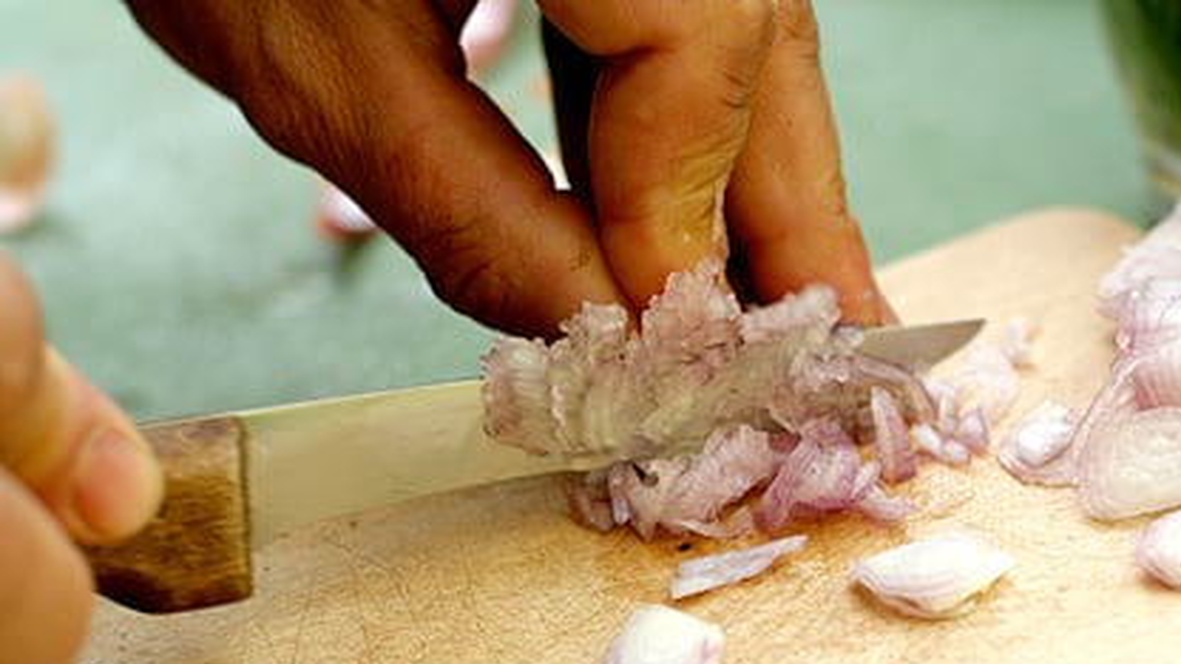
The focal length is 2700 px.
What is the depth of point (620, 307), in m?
0.42
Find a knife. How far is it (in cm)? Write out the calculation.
Location: (333, 472)
Edges: (95, 549), (972, 327)
Span in the image = √((972 - 95)² + (549 - 327)²) = 905 px
Actual span ≈ 13.5 cm
Distance from the camera = focal length · actual span / span in the image = 2700 · 13.5 / 905 = 40.3 cm
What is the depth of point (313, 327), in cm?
54.5
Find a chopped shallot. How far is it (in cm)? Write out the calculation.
Location: (728, 410)
Edges: (484, 393), (1006, 404)
Span in the image = √((1006 - 484)² + (404 - 393)²) = 522 px
Actual span ≈ 8.2 cm
Distance from the camera = focal length · actual span / span in the image = 2700 · 8.2 / 522 = 42.4 cm
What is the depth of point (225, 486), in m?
0.39
